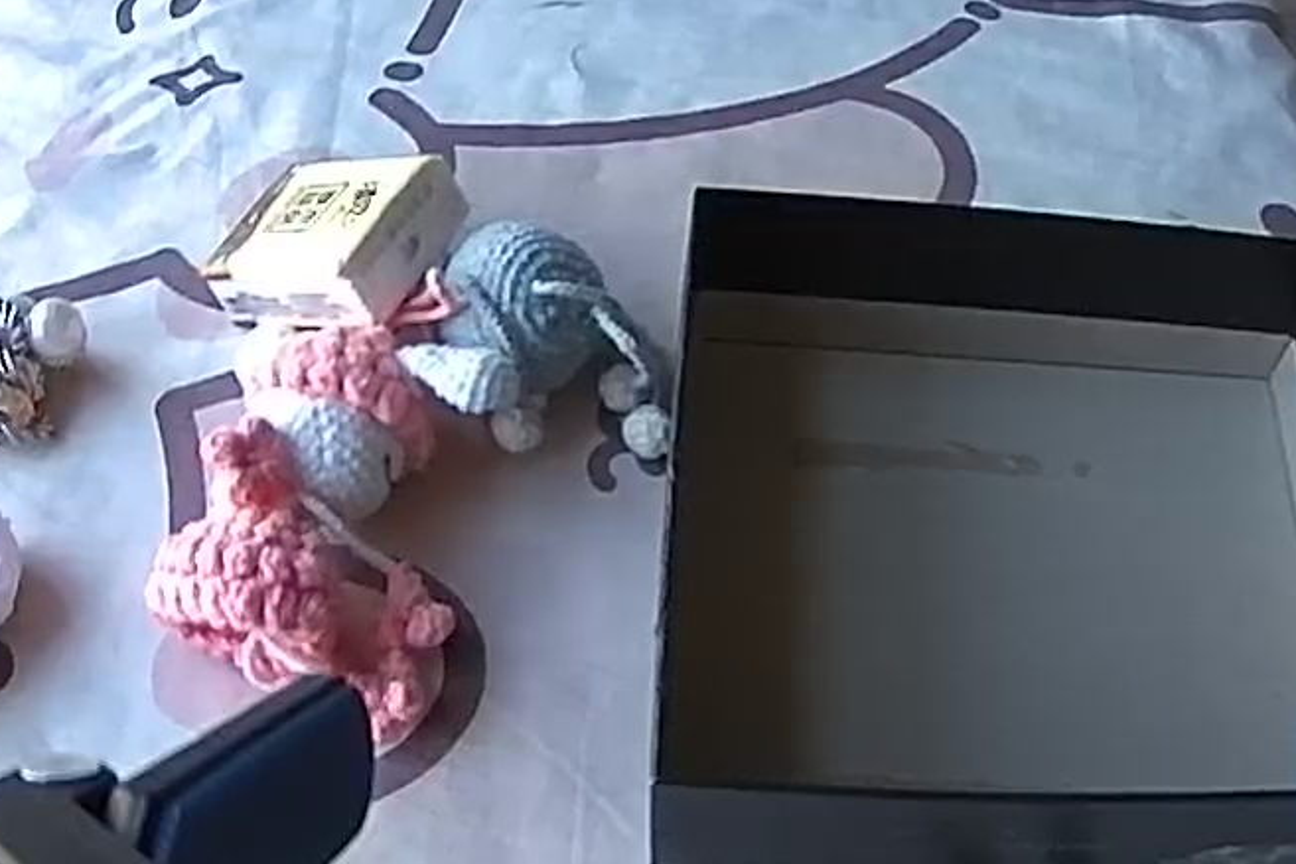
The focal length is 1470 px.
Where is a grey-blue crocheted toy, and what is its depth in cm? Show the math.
Pixel: (531, 320)
Edges: (439, 274), (668, 436)
Apparent size = sqrt((668 - 439)**2 + (436 - 274)**2) = 281 px
Real size ~ 8.1 cm
Depth = focal length * real size / apparent size = 1470 * 8.1 / 281 = 42.4 cm
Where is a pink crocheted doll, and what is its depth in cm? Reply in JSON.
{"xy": [257, 578], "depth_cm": 33.9}
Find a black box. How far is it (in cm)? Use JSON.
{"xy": [1036, 517], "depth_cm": 42.7}
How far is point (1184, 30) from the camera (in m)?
0.585
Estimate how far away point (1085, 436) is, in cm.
44.7
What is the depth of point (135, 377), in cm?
42.2
